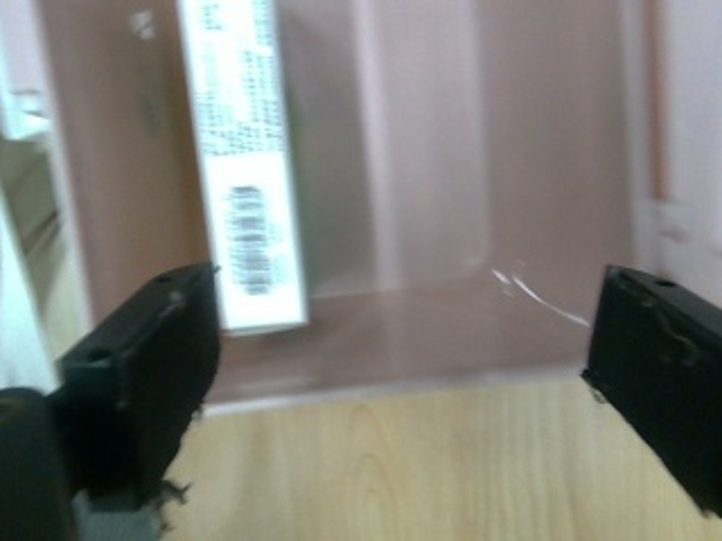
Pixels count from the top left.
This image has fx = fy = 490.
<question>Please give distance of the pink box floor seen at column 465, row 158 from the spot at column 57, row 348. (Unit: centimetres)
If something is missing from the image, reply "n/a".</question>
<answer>A string stretched from the pink box floor seen at column 465, row 158 to the spot at column 57, row 348 would measure 26.6 cm.</answer>
